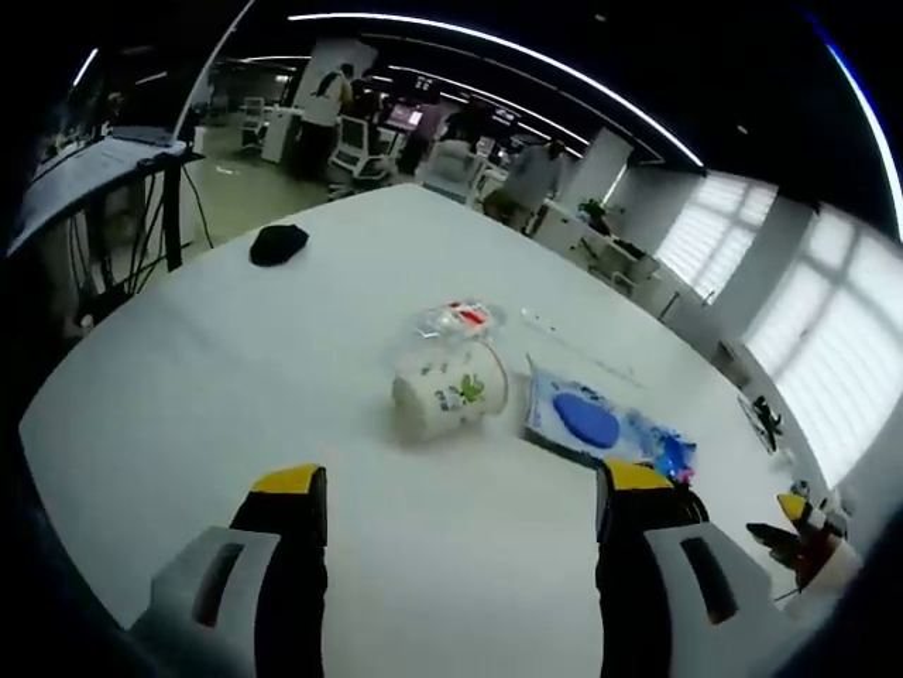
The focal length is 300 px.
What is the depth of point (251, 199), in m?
1.976
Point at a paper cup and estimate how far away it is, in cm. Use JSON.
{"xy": [453, 389], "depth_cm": 22.8}
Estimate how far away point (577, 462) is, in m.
0.294
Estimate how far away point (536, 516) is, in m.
0.225
